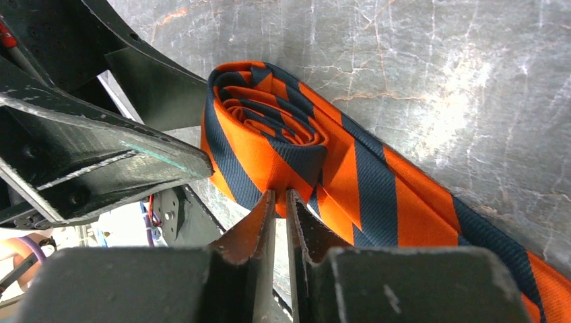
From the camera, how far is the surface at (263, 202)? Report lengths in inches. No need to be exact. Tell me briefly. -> The distance between the lens and the surface at (263, 202) is 5 in.
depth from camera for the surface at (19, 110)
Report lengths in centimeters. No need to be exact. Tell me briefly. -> From where the picture was taken, the surface at (19, 110) is about 12 cm away.
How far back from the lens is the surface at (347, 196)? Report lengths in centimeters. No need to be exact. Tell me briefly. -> The camera is separated from the surface at (347, 196) by 14 cm.
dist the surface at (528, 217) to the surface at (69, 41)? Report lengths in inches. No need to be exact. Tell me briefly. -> From the surface at (528, 217) to the surface at (69, 41) it is 9 in.
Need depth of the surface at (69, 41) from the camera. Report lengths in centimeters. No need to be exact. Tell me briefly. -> Seen from the camera, the surface at (69, 41) lies at a depth of 16 cm.
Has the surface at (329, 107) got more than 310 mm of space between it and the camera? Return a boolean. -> false
